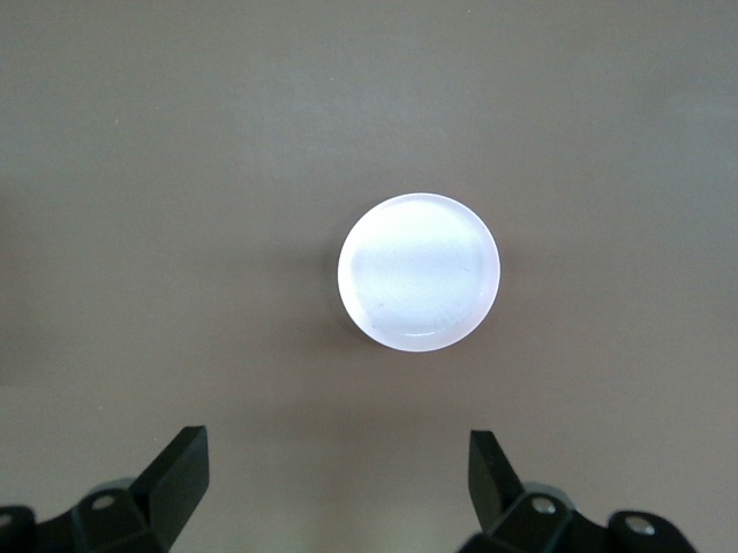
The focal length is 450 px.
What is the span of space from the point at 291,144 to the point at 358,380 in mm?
290

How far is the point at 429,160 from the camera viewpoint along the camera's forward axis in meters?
0.497

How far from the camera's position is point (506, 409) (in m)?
0.561

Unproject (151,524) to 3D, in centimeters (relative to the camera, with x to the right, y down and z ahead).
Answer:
(-5.6, 6.3, 11.3)

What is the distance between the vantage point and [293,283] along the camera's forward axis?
1.725ft

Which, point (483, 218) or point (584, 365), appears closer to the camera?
point (483, 218)

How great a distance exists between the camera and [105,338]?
53.8cm

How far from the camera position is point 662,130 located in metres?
0.491

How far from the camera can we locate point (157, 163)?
1.625ft

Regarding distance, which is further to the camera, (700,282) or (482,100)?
(700,282)

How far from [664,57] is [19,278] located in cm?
77.0

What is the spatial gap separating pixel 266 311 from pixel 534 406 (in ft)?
1.156

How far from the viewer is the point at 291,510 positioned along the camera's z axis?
0.590 metres

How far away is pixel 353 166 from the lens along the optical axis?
1.634 feet

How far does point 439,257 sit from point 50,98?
18.22 inches

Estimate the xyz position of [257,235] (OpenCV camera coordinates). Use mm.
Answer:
(-131, -49, 513)

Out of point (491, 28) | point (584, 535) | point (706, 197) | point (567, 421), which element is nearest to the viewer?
point (584, 535)

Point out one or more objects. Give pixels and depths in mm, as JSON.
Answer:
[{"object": "pale pink plate", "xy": [419, 270], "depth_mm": 521}]
